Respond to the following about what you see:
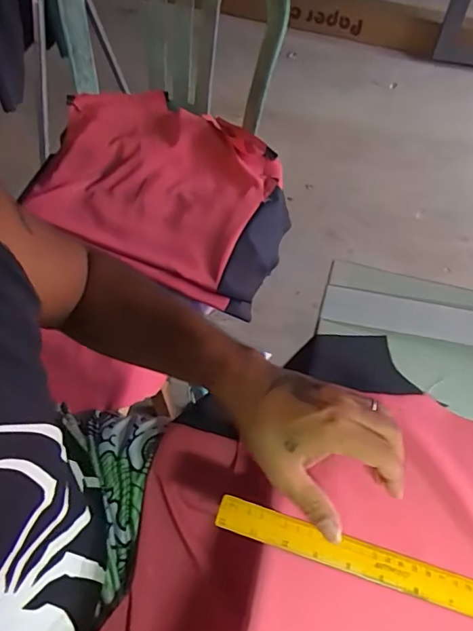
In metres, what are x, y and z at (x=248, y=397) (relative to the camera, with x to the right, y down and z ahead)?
(0.009, 0.063, 0.379)

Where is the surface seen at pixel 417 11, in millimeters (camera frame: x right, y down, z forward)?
(770, -1289, 2092)

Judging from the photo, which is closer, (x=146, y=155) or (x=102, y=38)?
(x=146, y=155)

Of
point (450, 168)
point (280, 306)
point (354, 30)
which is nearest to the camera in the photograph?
point (280, 306)

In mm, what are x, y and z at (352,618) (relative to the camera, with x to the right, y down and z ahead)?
(86, 224, 365)

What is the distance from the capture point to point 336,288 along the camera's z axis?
524 millimetres

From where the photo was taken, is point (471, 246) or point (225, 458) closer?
point (225, 458)

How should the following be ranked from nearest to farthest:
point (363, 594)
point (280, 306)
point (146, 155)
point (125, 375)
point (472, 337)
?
point (363, 594) < point (472, 337) < point (125, 375) < point (146, 155) < point (280, 306)

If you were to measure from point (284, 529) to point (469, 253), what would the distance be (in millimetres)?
1420

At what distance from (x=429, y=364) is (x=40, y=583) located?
37.5 cm

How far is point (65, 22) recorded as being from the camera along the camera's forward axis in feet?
2.891

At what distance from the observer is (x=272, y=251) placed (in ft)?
2.935

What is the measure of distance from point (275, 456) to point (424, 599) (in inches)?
5.95

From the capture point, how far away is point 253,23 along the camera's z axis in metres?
2.223

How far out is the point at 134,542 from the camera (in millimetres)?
505

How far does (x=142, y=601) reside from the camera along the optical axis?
0.479m

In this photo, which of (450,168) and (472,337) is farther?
(450,168)

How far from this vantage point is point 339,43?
2.224 meters

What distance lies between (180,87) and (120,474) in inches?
33.36

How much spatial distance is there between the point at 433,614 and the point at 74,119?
3.148 feet

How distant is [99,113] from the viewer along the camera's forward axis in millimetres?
946

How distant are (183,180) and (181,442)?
54.8cm

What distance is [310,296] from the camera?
141.8cm
